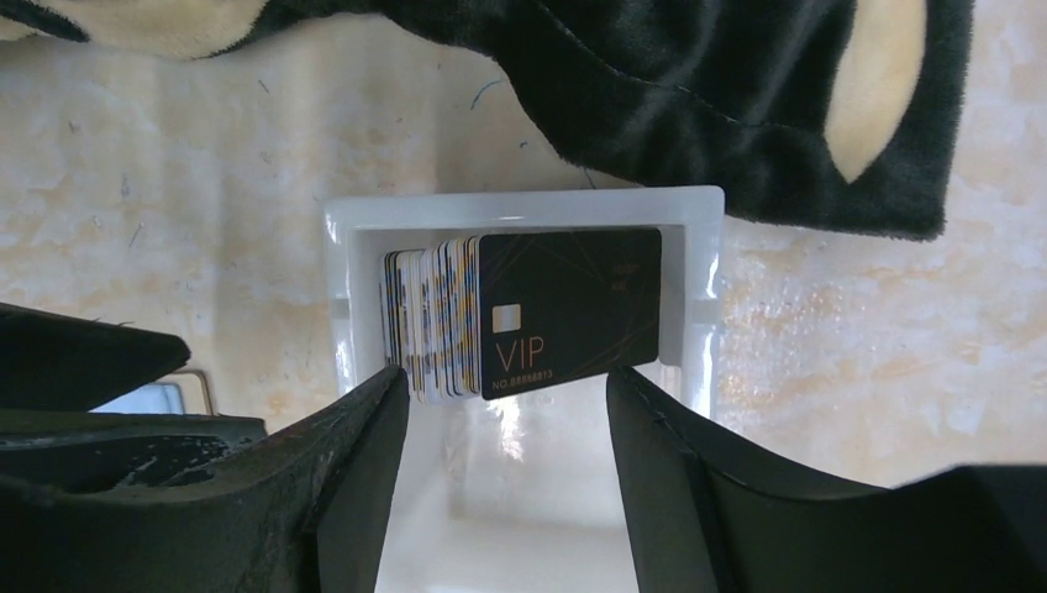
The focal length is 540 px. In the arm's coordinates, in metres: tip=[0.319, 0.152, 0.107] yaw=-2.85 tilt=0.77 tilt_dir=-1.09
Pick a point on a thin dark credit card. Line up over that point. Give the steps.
Thin dark credit card: pixel (568, 283)
Going straight down, the gripper lands at: (526, 352)
Offset right in the image ≈ 0.013 m
Offset up in the image ≈ 0.023 m
Image right, in the arm's axes = (cos(yaw), sin(yaw)) = (cos(-2.85), sin(-2.85)) = (-0.958, -0.287)
Image up, in the arm's axes = (-sin(yaw), cos(yaw)) = (0.287, -0.958)
Move = offset right × image right + offset up × image up = 0.013 × (-0.958, -0.287) + 0.023 × (0.287, -0.958) = (-0.006, -0.026) m
Target = tip + move = (0.319, 0.152) + (-0.006, -0.026) = (0.313, 0.126) m
Length of the move = √((-0.006)² + (-0.026)²) = 0.027 m
Lined up already (within 0.02 m)? 0.027 ≥ 0.02, so no
